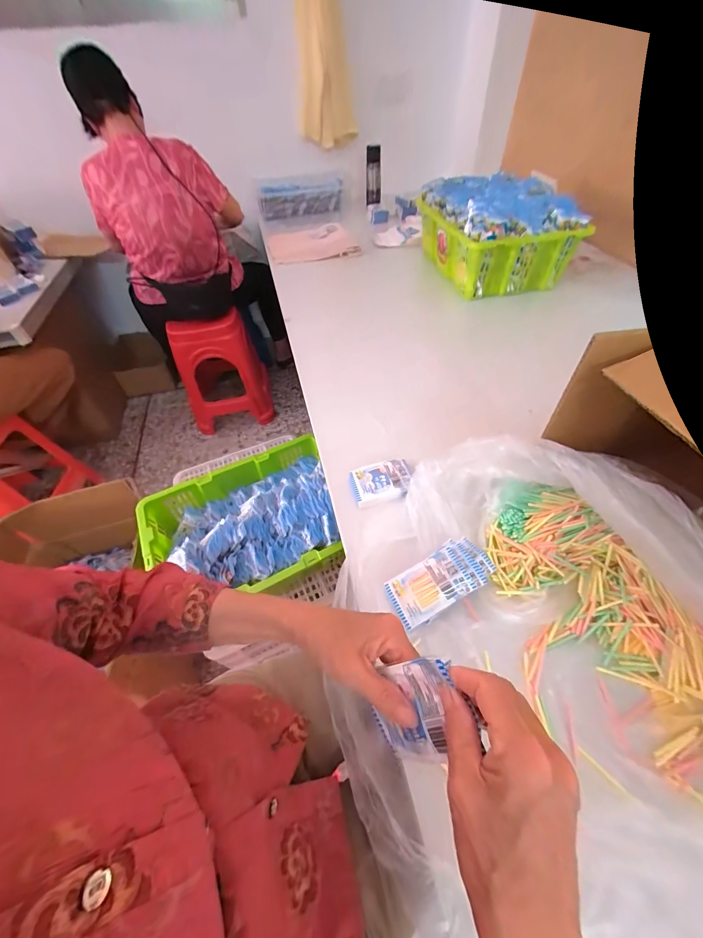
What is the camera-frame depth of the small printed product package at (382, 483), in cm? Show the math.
Opposite edges: (350, 485), (414, 470)
Real span across the line of sight: about 10.9 cm
Span in the image = sqrt((414 - 350)^2 + (485 - 470)^2) = 66 px
Focal length: about 340 px
Distance = focal length * real span / span in the image = 340 * 10.9 / 66 = 56.2 cm
